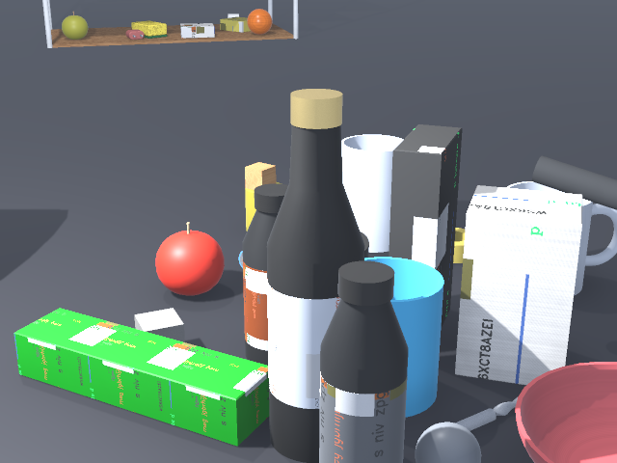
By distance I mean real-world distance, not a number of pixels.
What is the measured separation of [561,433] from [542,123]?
3.013 ft

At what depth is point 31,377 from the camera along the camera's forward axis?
2.118 ft

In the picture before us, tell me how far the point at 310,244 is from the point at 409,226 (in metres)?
0.171

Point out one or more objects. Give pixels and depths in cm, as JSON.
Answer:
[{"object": "box", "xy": [147, 374], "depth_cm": 58.5}]

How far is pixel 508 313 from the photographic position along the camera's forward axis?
62.3 cm

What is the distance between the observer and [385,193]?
86.1 centimetres

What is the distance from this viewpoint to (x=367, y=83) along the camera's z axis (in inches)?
67.44

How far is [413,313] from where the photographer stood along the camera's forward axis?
0.572 metres

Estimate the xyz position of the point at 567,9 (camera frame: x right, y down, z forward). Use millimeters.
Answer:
(880, -756, 2936)

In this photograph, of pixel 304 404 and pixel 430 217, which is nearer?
pixel 304 404

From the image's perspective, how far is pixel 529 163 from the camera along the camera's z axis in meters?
1.187

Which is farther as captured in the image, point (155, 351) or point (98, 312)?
point (98, 312)

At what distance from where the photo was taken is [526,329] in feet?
2.045

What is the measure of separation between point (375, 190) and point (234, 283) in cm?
16.9

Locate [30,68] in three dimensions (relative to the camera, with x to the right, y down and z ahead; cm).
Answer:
(-59.7, -34.9, 185.4)

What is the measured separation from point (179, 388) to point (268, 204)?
14.5 centimetres

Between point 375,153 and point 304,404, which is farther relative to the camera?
point 375,153

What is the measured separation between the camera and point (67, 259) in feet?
2.828
